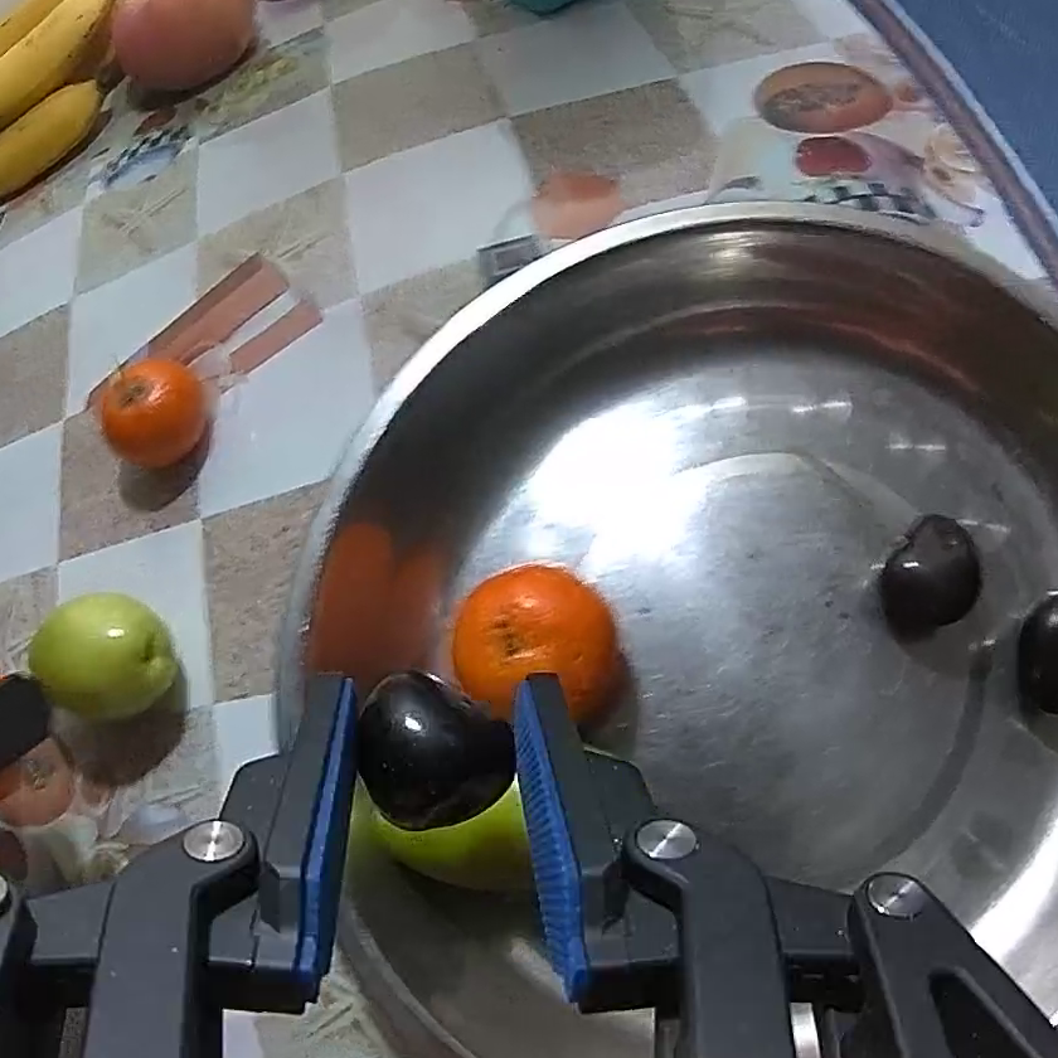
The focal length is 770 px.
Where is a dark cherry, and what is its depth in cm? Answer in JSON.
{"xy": [433, 755], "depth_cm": 11.7}
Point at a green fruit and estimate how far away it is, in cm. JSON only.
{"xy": [98, 658], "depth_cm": 20.6}
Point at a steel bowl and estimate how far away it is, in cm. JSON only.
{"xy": [714, 408], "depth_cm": 20.3}
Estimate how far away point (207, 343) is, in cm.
27.5
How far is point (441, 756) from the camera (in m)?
0.117
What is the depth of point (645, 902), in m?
0.075
